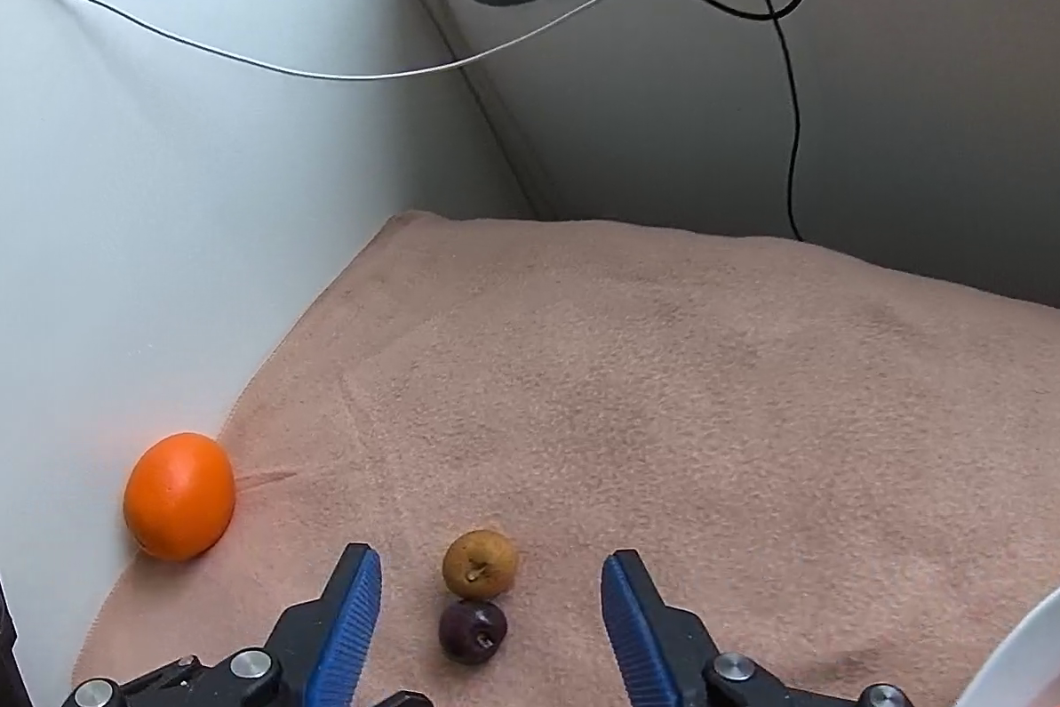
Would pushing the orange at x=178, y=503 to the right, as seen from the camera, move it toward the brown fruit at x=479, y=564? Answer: Yes.
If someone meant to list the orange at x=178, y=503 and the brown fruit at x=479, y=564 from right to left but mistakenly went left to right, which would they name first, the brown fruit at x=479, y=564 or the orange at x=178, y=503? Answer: The orange.
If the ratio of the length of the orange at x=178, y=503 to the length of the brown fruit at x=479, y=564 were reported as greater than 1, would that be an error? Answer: No.
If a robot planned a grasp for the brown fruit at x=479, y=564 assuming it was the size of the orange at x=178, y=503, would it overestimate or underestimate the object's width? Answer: Overestimate.
